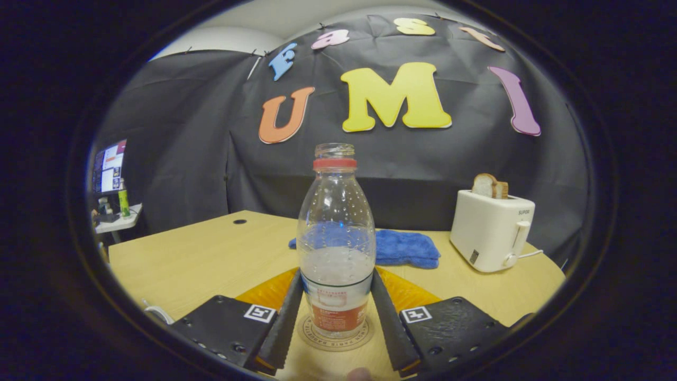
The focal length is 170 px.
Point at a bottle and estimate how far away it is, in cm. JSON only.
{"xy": [335, 228], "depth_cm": 10.0}
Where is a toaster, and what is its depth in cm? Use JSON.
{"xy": [478, 216], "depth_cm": 26.4}
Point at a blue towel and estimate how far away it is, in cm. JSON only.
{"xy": [403, 247], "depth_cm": 35.7}
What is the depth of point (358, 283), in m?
0.10
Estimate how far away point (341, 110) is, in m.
0.56
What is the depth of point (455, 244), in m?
0.35
